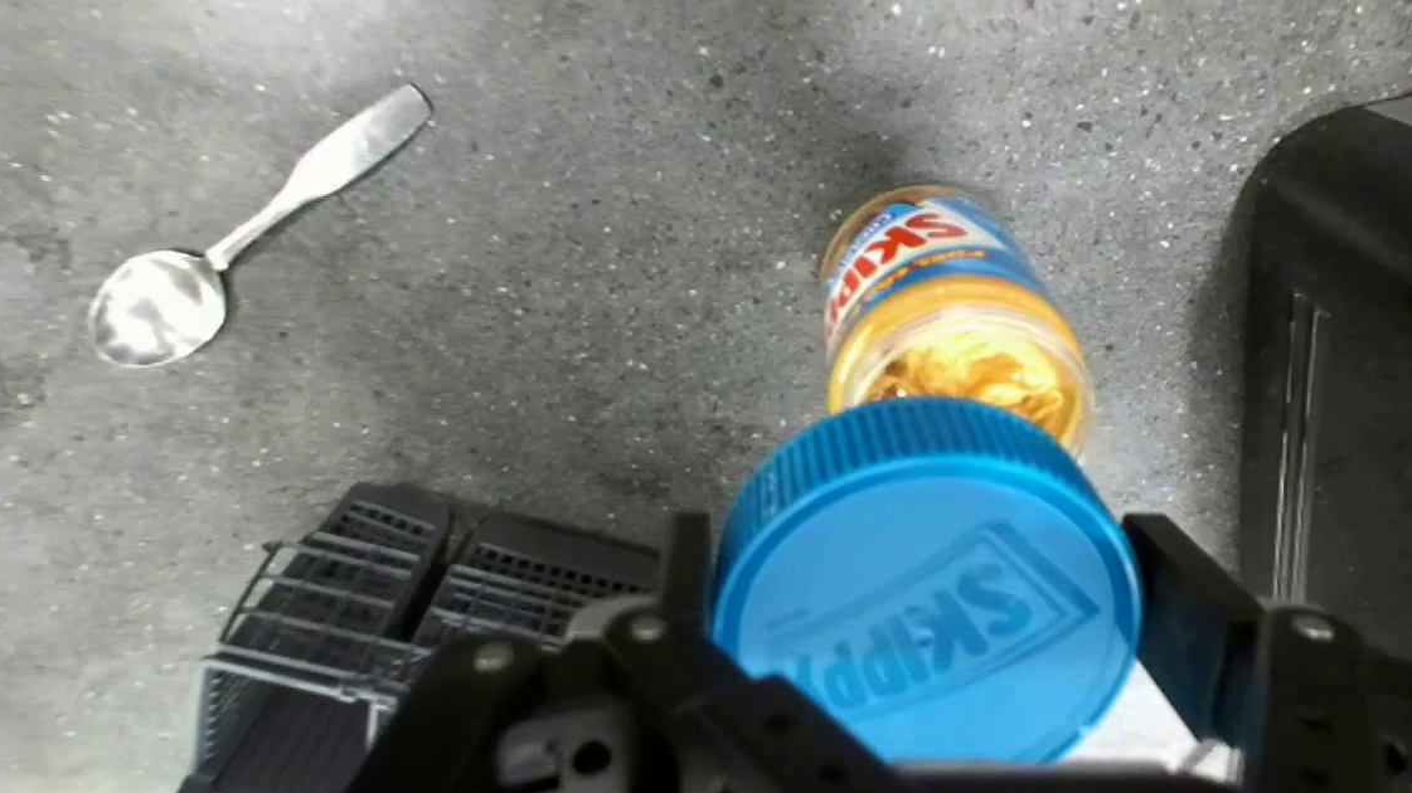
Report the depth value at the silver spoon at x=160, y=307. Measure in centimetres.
36
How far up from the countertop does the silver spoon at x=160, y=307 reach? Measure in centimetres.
2
